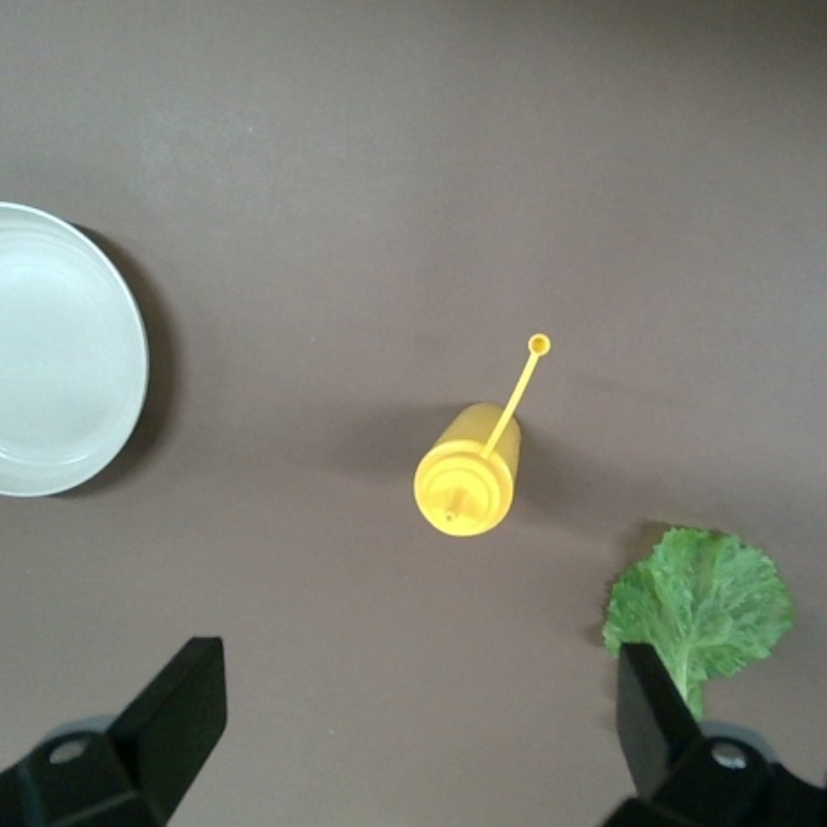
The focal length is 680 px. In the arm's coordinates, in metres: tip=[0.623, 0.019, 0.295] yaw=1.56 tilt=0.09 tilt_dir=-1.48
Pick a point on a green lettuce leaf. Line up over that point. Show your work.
Green lettuce leaf: at (707, 600)
Going straight down, the gripper lands at: (473, 505)
Offset right in the image ≈ 0.143 m
Offset up in the image ≈ -0.100 m
Image right, in the arm's axes = (cos(yaw), sin(yaw)) = (cos(1.56), sin(1.56)) = (0.011, 1.000)
Image up, in the arm's axes = (-sin(yaw), cos(yaw)) = (-1.000, 0.011)
Move = offset right * image right + offset up * image up = 0.143 * (0.011, 1.000) + (-0.100) * (-1.000, 0.011) = (0.102, 0.142) m
Goal = tip + move = (0.623, 0.019) + (0.102, 0.142) = (0.725, 0.161) m
Length of the move = sqrt(0.102^2 + 0.142^2) = 0.175 m
Lined up already (within 0.02 m)? 0.175 >= 0.02, so no
